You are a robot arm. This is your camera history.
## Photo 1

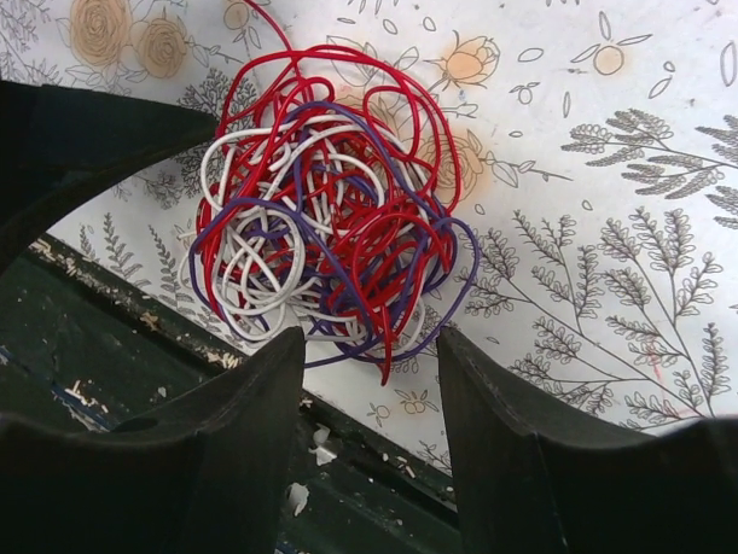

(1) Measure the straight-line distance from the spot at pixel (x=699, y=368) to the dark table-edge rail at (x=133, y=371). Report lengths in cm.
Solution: 26.4cm
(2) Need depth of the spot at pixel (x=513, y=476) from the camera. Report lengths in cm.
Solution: 6.8cm
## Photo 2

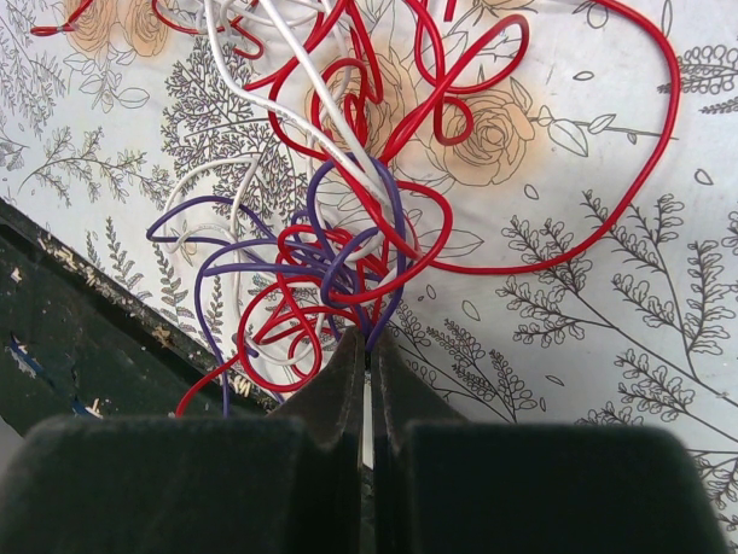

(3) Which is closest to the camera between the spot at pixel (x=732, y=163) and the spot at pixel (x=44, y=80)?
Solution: the spot at pixel (x=732, y=163)
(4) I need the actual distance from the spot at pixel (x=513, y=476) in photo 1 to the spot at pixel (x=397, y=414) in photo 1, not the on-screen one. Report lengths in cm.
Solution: 13.8cm
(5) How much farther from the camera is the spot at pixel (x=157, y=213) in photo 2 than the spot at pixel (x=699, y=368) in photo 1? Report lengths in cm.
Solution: 4.2cm
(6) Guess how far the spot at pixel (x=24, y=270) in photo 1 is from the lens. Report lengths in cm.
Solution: 28.4cm
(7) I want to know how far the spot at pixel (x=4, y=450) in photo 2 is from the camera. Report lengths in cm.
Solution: 31.8cm
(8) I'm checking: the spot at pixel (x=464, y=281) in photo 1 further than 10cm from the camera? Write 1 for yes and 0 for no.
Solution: 1
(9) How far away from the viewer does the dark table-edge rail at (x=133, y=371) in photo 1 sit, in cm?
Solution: 26.1cm
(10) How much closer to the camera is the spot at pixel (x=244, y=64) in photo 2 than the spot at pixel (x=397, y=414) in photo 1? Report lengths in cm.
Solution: 3.7cm
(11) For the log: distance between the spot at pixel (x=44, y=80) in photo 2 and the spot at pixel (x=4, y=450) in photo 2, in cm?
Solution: 24.6cm
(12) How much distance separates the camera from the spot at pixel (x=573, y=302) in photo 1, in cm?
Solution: 17.2cm
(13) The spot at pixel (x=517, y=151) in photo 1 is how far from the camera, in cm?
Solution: 17.2cm
